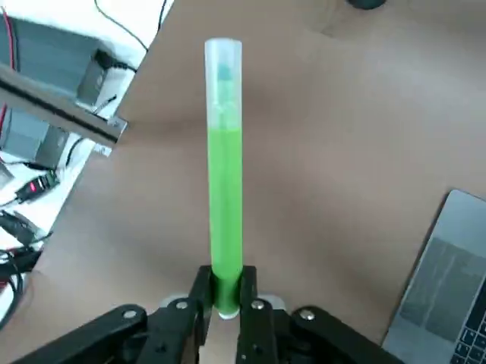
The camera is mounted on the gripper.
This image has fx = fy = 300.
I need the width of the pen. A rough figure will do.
15 millimetres.

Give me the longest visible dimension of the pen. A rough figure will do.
127 millimetres.

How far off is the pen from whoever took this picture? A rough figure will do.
126 millimetres.

